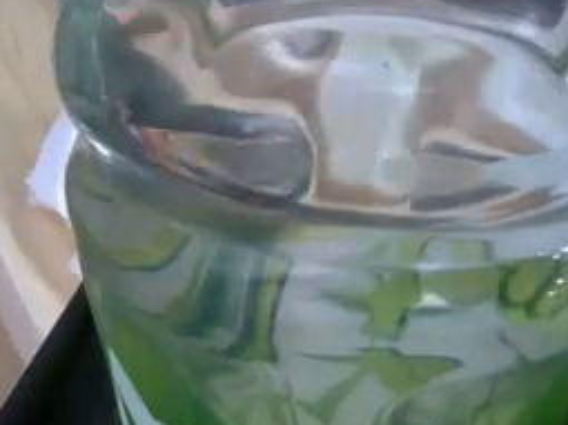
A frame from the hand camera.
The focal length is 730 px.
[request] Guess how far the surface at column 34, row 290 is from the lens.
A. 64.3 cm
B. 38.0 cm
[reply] B
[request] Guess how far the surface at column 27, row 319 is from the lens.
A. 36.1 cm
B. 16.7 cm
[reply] A
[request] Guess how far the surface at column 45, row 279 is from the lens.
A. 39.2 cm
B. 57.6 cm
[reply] A
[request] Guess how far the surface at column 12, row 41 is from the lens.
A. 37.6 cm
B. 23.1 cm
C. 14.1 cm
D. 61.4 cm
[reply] D
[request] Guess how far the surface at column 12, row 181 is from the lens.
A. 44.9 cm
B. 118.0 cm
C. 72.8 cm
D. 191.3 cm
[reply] A
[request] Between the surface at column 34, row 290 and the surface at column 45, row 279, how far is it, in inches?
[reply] 0.5 in.
